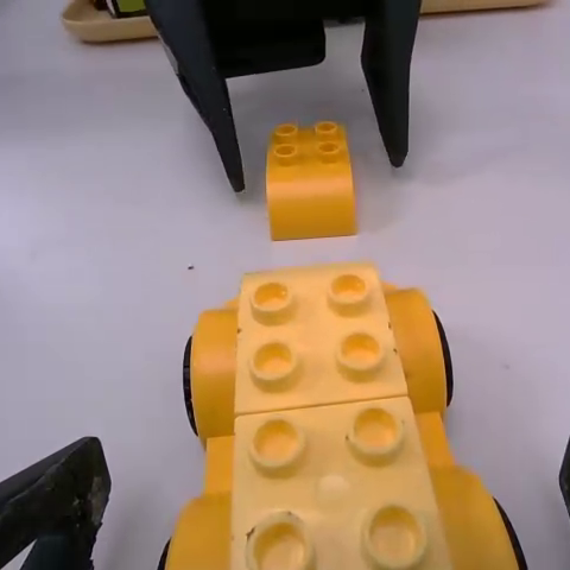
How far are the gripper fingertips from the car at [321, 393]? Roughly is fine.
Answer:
About 2 cm
